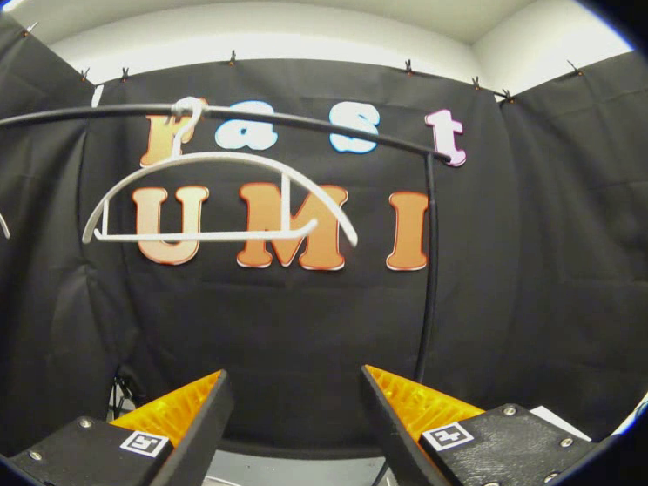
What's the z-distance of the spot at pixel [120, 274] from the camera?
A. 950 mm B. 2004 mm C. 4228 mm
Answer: A
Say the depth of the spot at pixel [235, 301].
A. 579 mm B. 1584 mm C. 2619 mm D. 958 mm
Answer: D
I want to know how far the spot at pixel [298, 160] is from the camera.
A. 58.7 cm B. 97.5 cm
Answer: B
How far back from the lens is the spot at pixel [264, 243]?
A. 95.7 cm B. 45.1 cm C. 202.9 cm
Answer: A
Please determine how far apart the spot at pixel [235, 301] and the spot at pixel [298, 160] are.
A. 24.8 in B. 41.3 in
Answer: A
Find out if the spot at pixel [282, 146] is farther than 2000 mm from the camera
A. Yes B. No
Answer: B
